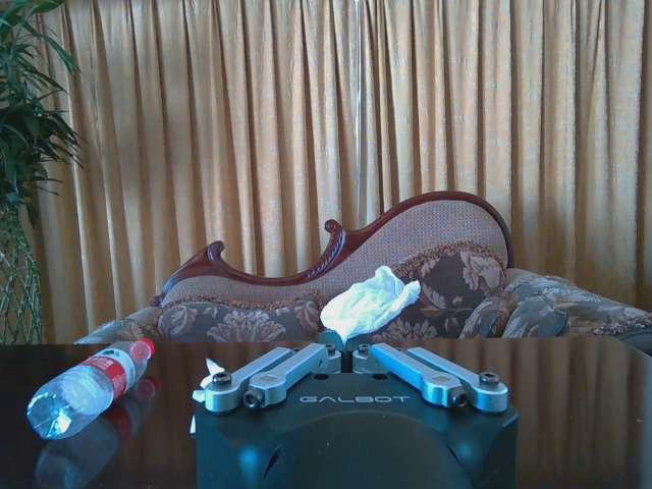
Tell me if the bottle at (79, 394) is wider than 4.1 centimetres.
Yes
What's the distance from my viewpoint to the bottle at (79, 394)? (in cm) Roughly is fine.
The range from the camera to the bottle at (79, 394) is 43 centimetres.
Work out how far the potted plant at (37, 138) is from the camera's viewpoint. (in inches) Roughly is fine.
The z-distance from the camera to the potted plant at (37, 138) is 74 inches.
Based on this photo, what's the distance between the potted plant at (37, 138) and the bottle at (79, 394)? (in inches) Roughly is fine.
The straight-line distance between the potted plant at (37, 138) and the bottle at (79, 394) is 76 inches.
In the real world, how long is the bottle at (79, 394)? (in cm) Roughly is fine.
Along its longest axis, the bottle at (79, 394) measures 19 centimetres.
